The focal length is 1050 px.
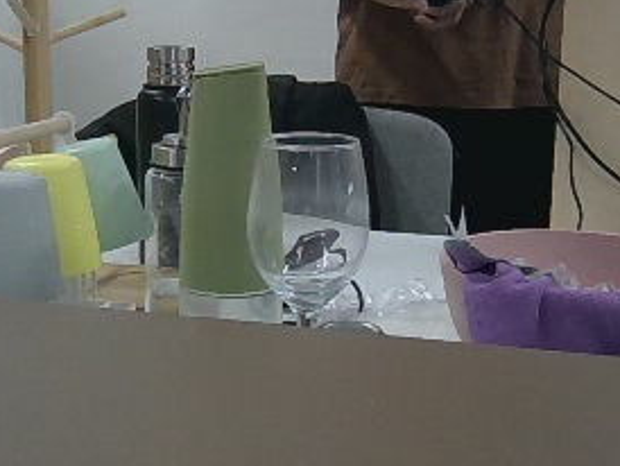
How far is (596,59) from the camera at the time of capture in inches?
42.80

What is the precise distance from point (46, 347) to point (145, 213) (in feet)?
1.069

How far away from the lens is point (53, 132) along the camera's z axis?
0.867m

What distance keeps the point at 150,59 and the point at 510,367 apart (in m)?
0.642

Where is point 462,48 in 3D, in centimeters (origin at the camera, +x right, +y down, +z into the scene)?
(22.8, -27.5, 157.2)

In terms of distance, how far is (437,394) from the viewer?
48.6cm

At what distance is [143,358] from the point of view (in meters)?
0.528

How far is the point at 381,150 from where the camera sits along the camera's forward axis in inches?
54.76

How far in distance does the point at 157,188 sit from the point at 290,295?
220mm

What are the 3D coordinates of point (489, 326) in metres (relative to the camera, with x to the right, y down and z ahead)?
(0.115, 0.060, 0.671)

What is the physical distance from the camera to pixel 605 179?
110.3 cm

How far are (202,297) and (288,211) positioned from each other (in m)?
0.116

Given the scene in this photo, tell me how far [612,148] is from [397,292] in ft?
1.020

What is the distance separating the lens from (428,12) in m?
1.497

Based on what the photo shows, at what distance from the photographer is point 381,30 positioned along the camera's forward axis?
1629 millimetres

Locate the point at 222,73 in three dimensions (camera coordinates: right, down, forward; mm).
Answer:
(-57, -104, 682)

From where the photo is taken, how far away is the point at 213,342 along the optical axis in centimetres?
55.2
